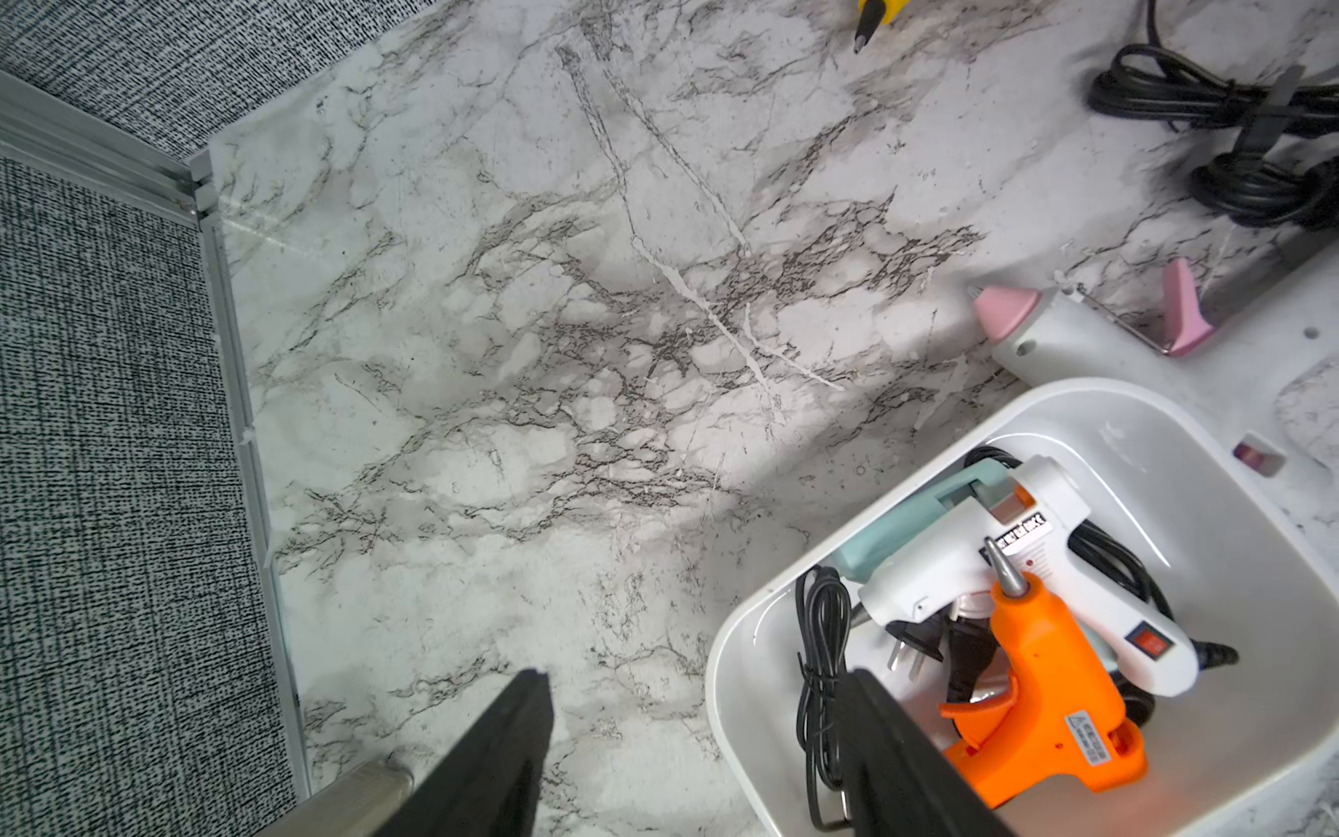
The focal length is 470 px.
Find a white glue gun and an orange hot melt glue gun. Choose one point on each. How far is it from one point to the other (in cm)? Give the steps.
White glue gun: at (941, 570), depth ~ 20.8 cm
Orange hot melt glue gun: at (1053, 727), depth ~ 19.6 cm
Difference in the image plane ~ 7.1 cm
Depth difference = 20.8 - 19.6 = 1.2 cm
Straight-line distance = sqrt(difference in the image plane**2 + depth difference**2) = sqrt(7.1**2 + 1.2**2) = 7.2 cm
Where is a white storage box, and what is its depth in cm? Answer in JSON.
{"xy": [1109, 448], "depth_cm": 22.5}
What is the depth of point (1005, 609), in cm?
19.3
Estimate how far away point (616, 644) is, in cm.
29.8
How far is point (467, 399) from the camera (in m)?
0.331
